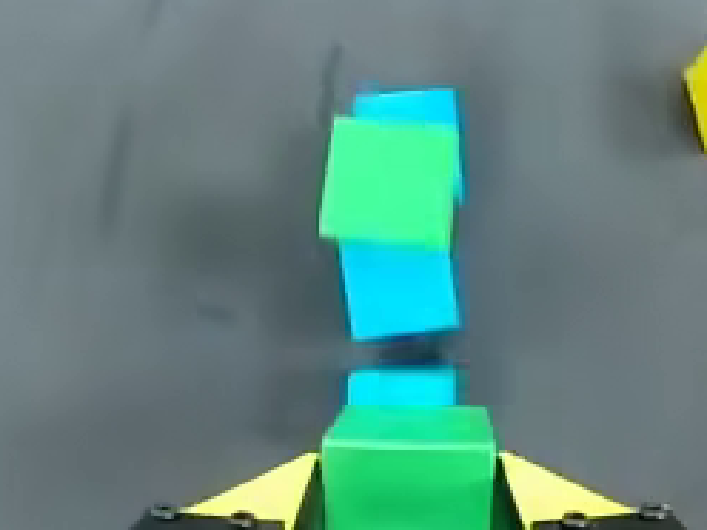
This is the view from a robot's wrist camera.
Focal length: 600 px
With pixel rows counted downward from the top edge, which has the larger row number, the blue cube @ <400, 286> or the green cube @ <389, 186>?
The blue cube.

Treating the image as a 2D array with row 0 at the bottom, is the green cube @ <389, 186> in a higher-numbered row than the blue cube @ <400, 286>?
Yes.

